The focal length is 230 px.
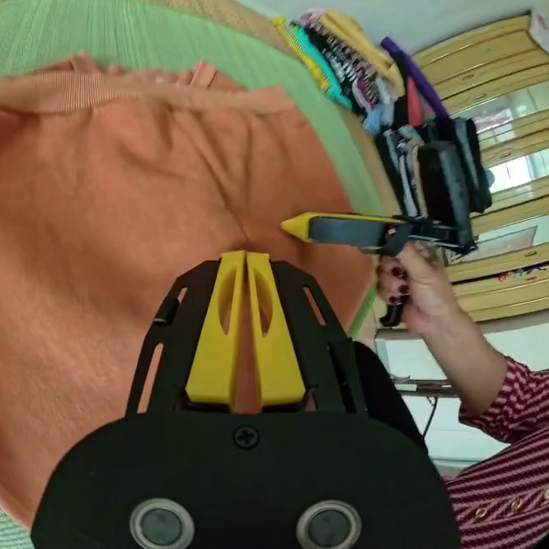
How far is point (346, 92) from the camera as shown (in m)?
0.604

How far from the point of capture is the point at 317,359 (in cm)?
7.5

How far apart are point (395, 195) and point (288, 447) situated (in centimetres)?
106.6

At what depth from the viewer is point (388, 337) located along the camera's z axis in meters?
1.618

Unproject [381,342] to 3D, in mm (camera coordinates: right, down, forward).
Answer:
(822, 517, 1654)

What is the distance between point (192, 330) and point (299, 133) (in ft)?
1.196

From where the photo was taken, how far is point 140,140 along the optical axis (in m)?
0.150

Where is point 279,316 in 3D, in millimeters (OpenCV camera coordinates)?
(2, 16, 89)

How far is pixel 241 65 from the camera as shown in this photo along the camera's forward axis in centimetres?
33.9

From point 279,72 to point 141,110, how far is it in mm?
473

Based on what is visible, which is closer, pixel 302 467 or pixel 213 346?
pixel 302 467

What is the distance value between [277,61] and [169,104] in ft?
1.561

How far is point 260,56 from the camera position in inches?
15.47

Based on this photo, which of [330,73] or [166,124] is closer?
[166,124]

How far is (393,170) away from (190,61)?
874 millimetres

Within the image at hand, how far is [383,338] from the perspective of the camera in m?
1.641

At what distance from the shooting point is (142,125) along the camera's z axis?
14.9 centimetres

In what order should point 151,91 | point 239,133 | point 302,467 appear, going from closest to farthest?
point 302,467, point 151,91, point 239,133

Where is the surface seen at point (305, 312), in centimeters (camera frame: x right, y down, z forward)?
(1.2, 1.5, 9.2)

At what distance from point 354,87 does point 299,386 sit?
851mm

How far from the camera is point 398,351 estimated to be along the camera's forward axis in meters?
1.592

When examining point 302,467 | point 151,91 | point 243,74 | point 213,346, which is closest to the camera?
point 302,467
